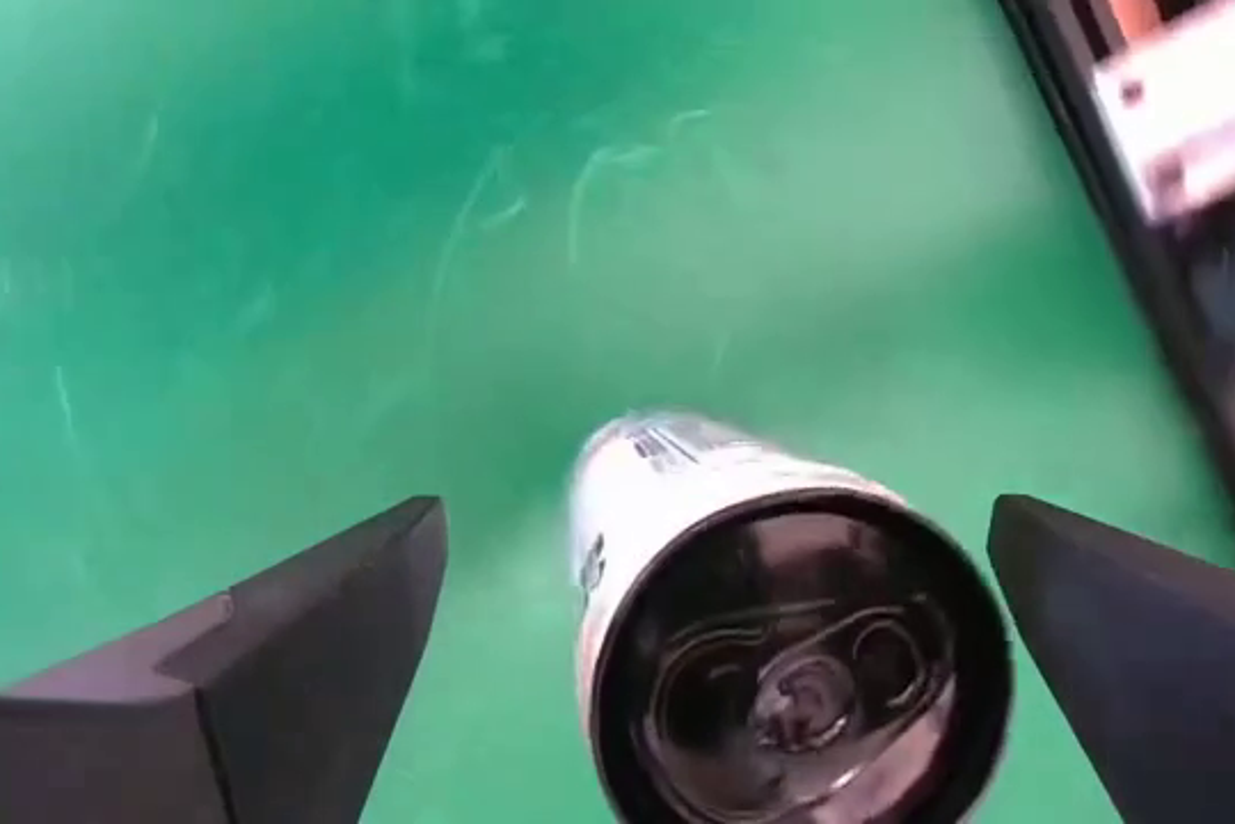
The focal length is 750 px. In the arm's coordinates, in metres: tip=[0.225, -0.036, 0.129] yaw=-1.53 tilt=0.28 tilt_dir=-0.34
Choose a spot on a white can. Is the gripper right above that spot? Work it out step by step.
White can: at (767, 623)
Spot straight below the gripper: (739, 540)
Error right in the picture ≈ 0.004 m
Error up in the picture ≈ -0.011 m
Picture right, in the arm's axes = (cos(yaw), sin(yaw)) = (cos(-1.53), sin(-1.53)) = (0.041, -0.999)
Picture up, in the arm's axes = (-sin(yaw), cos(yaw)) = (0.999, 0.041)
Move = error right × picture right + error up × picture up = 0.004 × (0.041, -0.999) + (-0.011) × (0.999, 0.041) = (-0.011, -0.004) m
Target = tip + move = (0.225, -0.036) + (-0.011, -0.004) = (0.214, -0.040) m
Length of the move = √((-0.011)² + (-0.004)²) = 0.012 m
Lined up (within 0.02 m)? 0.012 < 0.02, so yes
